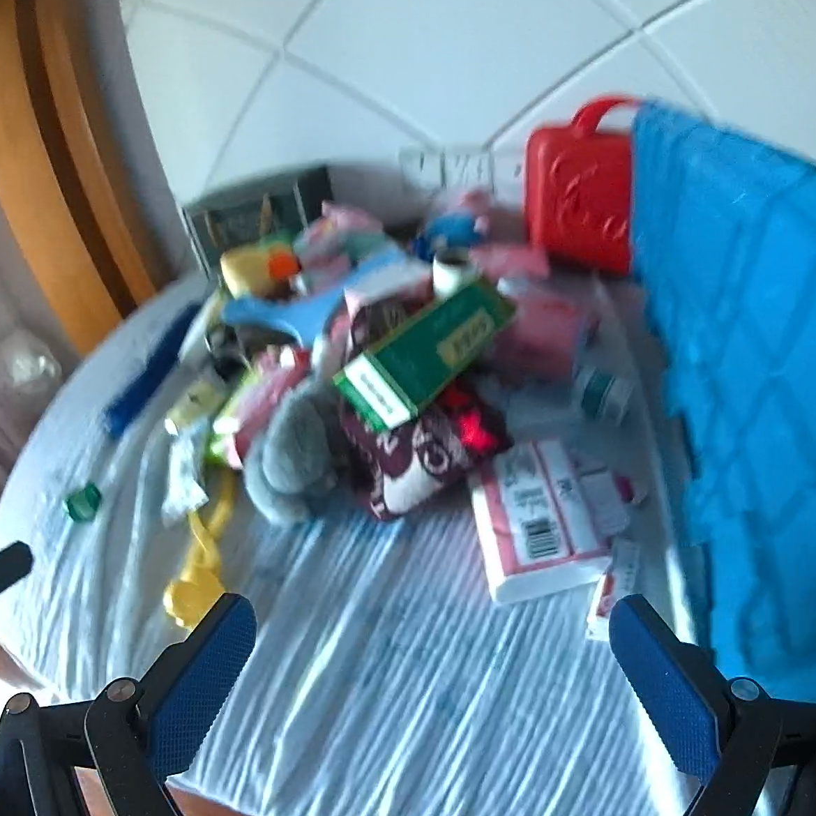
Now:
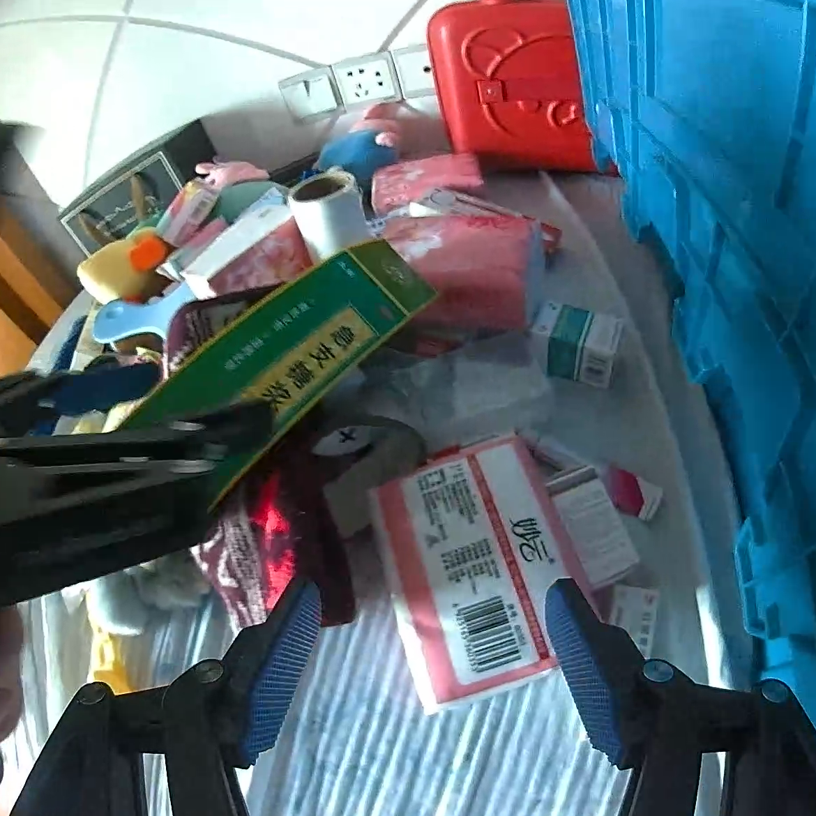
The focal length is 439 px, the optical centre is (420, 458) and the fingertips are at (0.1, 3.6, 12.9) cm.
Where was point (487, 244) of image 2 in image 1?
[551, 321]
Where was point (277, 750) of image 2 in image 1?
[358, 634]
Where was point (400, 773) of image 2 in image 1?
[456, 654]
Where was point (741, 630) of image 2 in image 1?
[697, 576]
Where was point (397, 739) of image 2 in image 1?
[457, 628]
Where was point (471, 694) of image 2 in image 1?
[527, 571]
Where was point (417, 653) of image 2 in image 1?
[493, 546]
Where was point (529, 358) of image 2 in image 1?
[571, 399]
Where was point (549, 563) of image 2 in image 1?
[576, 503]
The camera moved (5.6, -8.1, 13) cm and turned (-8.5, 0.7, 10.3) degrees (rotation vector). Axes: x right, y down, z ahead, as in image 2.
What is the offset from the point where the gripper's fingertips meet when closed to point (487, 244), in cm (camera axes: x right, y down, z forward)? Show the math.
Match in image 1: (551, 321)
Lens distortion: too large to triangulate
Depth ≈ 26.1 cm
Right of the camera ≈ 4.4 cm
Down from the camera ≈ -14.1 cm
From the fingertips = (right, down, depth) − fingertips = (4.4, -14.1, 26.1) − (0.1, 3.6, 12.9) = (4.3, -17.7, 13.2) cm
Between the fingers? no
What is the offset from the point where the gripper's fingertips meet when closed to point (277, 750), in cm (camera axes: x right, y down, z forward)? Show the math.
Match in image 1: (358, 634)
Lens distortion: too large to triangulate
Depth ≈ 21.5 cm
Right of the camera ≈ -8.7 cm
Down from the camera ≈ 17.9 cm
From the fingertips = (right, down, depth) − fingertips = (-8.7, 17.9, 21.5) − (0.1, 3.6, 12.9) = (-8.8, 14.3, 8.6) cm
Between the fingers? no
